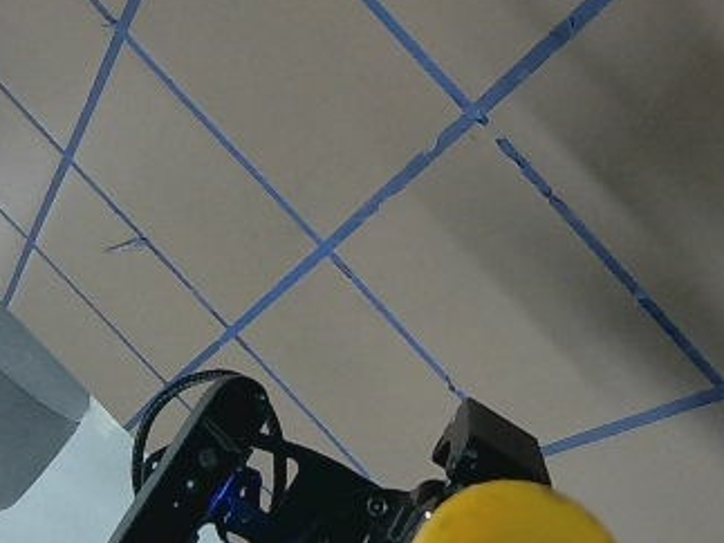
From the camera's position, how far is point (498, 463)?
0.302 m

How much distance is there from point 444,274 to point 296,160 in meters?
0.144

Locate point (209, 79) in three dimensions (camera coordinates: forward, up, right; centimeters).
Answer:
(80.4, 14.7, -11.7)

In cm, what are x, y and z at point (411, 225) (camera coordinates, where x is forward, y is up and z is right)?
(76.2, 3.4, 3.6)

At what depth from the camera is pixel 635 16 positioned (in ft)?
1.757

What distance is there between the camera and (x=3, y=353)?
2263 millimetres

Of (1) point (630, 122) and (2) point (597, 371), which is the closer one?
(1) point (630, 122)

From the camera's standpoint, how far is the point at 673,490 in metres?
0.764

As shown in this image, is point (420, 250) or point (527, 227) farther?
point (420, 250)

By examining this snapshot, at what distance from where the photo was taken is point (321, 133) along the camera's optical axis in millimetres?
760

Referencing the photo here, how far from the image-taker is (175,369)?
1204mm

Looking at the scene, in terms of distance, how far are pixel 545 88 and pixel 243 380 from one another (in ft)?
0.994

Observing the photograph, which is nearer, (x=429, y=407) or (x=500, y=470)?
(x=500, y=470)

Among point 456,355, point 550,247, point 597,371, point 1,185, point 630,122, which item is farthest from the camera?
point 1,185

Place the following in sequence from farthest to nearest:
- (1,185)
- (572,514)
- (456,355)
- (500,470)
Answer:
(1,185), (456,355), (500,470), (572,514)

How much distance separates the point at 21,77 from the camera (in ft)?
3.271

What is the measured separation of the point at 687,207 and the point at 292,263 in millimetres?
395

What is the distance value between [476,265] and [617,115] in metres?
0.192

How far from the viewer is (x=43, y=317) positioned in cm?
137.6

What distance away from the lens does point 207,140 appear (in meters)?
0.861

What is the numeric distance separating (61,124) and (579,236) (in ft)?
1.838

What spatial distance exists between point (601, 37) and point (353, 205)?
28.2 centimetres

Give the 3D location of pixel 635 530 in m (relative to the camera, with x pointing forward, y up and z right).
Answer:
(0.830, -0.207, 0.218)
